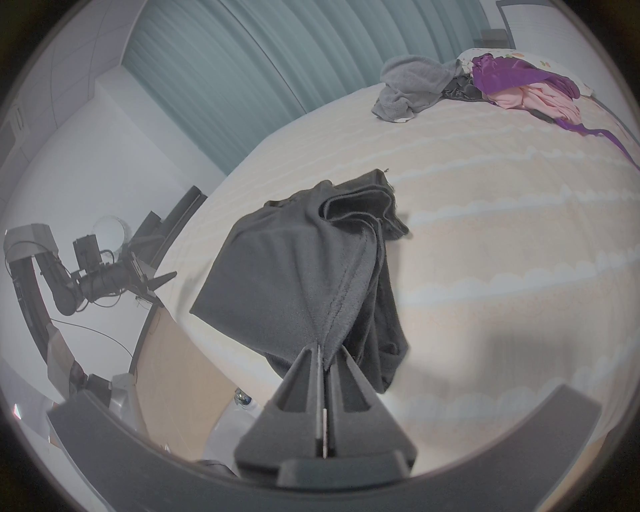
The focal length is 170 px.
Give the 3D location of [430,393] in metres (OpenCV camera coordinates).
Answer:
(0.067, 0.082, 0.076)

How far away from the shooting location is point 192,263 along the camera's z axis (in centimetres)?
41.4

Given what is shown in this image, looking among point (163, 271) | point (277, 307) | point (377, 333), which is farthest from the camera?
point (163, 271)

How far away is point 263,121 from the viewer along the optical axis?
1454mm

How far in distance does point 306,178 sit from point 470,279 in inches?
11.94

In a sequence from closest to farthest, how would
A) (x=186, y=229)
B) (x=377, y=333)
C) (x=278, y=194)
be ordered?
1. (x=377, y=333)
2. (x=278, y=194)
3. (x=186, y=229)

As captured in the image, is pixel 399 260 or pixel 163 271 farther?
pixel 163 271

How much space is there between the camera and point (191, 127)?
158.9 cm

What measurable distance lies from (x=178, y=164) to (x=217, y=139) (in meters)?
0.628

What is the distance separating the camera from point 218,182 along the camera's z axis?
7.257 feet

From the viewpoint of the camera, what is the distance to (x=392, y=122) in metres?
0.288

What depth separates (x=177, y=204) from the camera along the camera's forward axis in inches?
70.23

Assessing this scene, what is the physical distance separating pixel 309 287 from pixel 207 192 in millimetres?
2689

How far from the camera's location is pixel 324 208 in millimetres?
157

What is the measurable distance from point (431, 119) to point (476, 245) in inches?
11.55

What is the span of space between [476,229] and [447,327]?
8.6cm

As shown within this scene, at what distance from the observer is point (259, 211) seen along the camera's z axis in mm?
272

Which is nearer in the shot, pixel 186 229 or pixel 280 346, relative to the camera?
pixel 280 346

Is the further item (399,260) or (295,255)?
(295,255)

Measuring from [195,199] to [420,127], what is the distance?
2613 millimetres

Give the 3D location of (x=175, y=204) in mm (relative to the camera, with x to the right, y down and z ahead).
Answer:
(-1883, -675, 1804)

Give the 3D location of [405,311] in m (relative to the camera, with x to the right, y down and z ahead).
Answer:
(0.061, 0.039, 0.113)

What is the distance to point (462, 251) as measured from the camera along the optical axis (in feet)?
0.368
